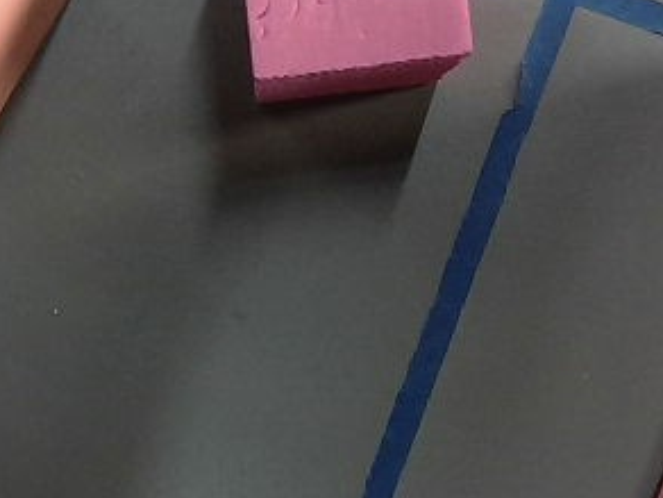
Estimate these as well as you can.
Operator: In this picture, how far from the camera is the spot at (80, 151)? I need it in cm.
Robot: 33.5 centimeters
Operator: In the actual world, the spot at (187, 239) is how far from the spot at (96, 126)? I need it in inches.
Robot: 1.9 inches
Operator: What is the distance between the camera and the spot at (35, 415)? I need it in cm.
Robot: 33.7 centimeters
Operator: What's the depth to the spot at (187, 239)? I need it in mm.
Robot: 338 millimeters
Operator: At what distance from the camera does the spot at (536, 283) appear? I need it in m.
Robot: 0.345 meters
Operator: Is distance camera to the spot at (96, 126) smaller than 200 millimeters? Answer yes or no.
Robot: No
